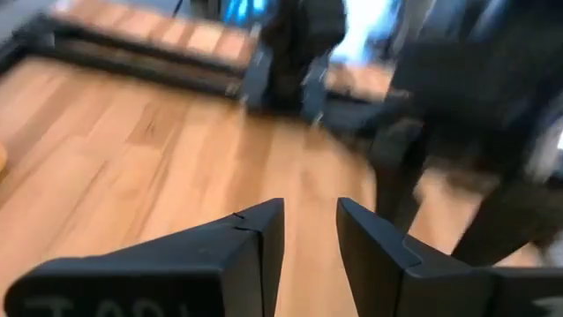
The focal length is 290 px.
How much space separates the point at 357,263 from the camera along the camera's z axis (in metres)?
0.082

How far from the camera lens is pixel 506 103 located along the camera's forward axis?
0.105 meters

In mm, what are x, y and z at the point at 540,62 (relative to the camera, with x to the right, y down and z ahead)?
(89, -33, 97)

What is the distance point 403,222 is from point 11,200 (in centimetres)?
35.5

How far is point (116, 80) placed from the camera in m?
0.405

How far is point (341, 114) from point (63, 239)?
14.09 inches

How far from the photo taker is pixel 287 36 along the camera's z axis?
34.0 cm

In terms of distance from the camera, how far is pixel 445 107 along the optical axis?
0.129 meters

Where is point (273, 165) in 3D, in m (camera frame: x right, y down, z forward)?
(-0.011, 0.009, 0.367)

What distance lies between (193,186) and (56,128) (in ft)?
0.592

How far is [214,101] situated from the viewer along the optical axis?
41.7 centimetres

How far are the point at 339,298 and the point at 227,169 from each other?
18.9 cm

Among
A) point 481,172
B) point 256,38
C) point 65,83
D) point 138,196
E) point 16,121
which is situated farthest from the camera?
point 256,38

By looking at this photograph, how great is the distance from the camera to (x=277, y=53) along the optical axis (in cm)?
36.1

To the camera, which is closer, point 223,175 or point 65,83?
point 223,175

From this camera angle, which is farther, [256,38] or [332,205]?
[256,38]

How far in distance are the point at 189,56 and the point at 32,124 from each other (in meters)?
0.230

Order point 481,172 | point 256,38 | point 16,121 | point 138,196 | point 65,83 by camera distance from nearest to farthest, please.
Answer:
point 481,172 < point 138,196 < point 16,121 < point 65,83 < point 256,38

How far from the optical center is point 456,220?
0.369 metres

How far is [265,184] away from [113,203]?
0.164m

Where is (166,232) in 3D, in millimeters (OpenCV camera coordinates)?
(-117, 75, 290)

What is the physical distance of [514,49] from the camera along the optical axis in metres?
0.100

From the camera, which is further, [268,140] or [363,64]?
[363,64]
